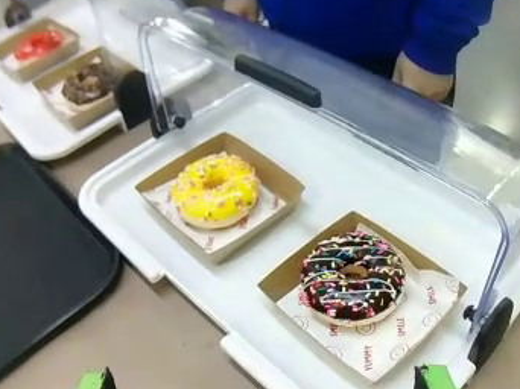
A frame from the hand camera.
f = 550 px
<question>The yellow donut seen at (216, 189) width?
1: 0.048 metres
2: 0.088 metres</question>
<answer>2</answer>
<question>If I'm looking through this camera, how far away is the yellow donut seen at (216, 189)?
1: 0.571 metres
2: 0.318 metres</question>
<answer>1</answer>
